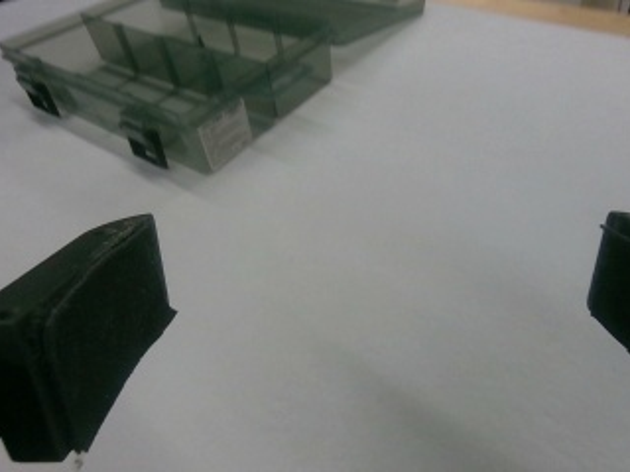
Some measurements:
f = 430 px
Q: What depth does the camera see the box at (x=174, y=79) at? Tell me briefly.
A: About 0.322 m.
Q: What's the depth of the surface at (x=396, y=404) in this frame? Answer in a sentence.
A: That's 0.150 m.
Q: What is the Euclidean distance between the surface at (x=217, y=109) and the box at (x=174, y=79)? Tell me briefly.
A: Close to 0.115 m.
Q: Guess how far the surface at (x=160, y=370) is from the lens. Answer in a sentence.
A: The depth is 0.172 m.
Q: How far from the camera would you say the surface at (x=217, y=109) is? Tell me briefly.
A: Depth: 0.231 m.
